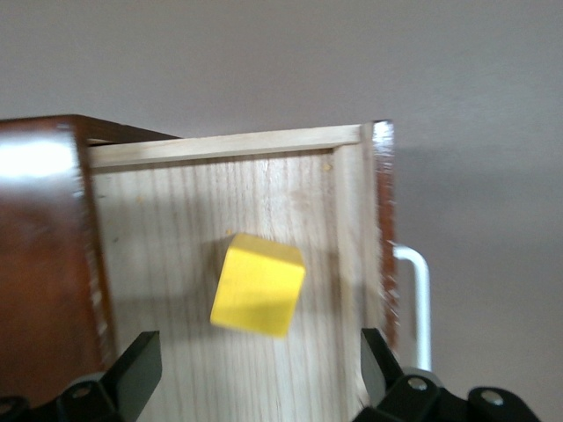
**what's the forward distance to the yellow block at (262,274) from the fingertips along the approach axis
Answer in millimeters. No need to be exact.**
47

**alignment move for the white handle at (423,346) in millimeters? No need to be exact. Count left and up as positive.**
(-108, -41)

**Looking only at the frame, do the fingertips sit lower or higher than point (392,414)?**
higher

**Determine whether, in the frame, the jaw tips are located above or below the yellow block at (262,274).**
below

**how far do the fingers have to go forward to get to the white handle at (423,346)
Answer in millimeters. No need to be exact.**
65

